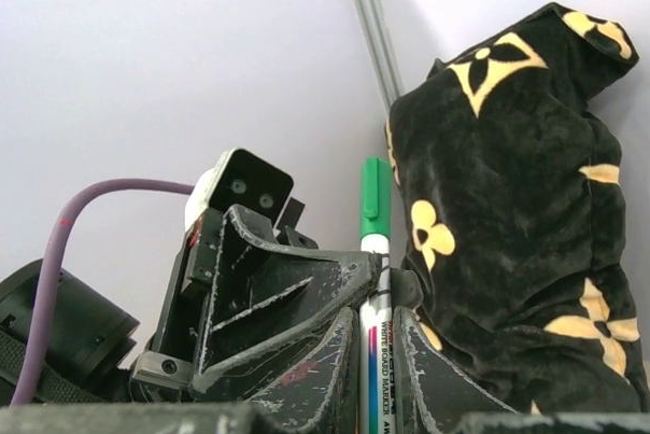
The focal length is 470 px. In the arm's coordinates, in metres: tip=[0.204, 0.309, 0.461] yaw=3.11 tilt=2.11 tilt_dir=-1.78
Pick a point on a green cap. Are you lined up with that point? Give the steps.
Green cap: at (375, 171)
Spot straight below the gripper: (380, 317)
Gap right in the image ≈ 0.008 m
Gap up in the image ≈ 0.042 m
Image right, in the arm's axes = (cos(yaw), sin(yaw)) = (cos(3.11), sin(3.11)) = (-1.000, 0.032)
Image up, in the arm's axes = (-sin(yaw), cos(yaw)) = (-0.032, -1.000)
Move = gap right · image right + gap up · image up = 0.008 · (-1.000, 0.032) + 0.042 · (-0.032, -1.000) = (-0.009, -0.042) m
Target = tip + move = (0.204, 0.309) + (-0.009, -0.042) = (0.195, 0.267) m
Distance to move = √((-0.009)² + (-0.042)²) = 0.043 m
Lined up (within 0.02 m)? 0.043 ≥ 0.02, so no
